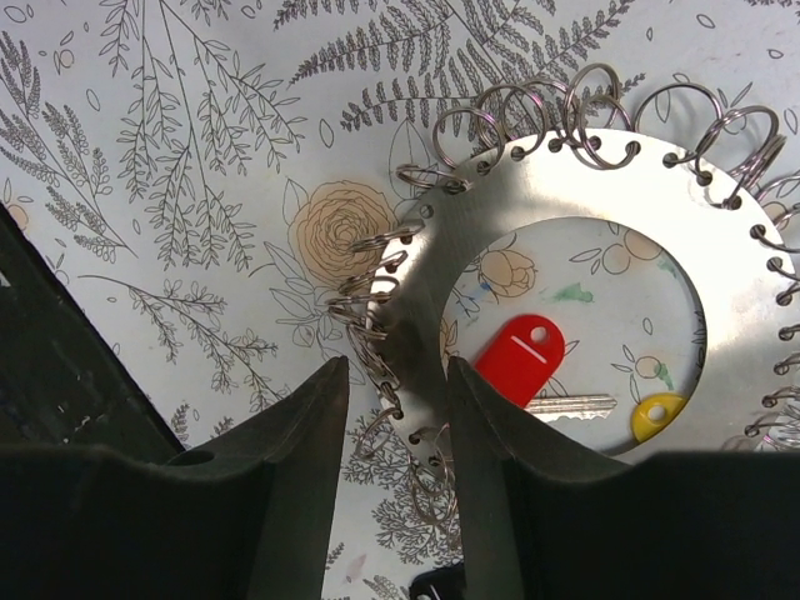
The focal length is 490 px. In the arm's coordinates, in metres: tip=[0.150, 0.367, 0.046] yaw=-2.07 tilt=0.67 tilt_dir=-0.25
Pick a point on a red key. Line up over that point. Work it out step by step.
Red key: pixel (519, 356)
Going straight down, the gripper lands at: (412, 341)
Offset right in the image ≈ 0.038 m
Offset up in the image ≈ -0.002 m
Image right, in the arm's axes = (cos(yaw), sin(yaw)) = (cos(-2.07), sin(-2.07)) = (-0.479, -0.878)
Image up, in the arm's axes = (-sin(yaw), cos(yaw)) = (0.878, -0.479)
Move = offset right * image right + offset up * image up = 0.038 * (-0.479, -0.878) + (-0.002) * (0.878, -0.479) = (-0.020, -0.032) m
Target = tip + move = (0.150, 0.367) + (-0.020, -0.032) = (0.130, 0.335) m
Length of the move = sqrt((-0.020)^2 + (-0.032)^2) = 0.038 m
Lined up already (within 0.02 m)? 0.038 >= 0.02, so no
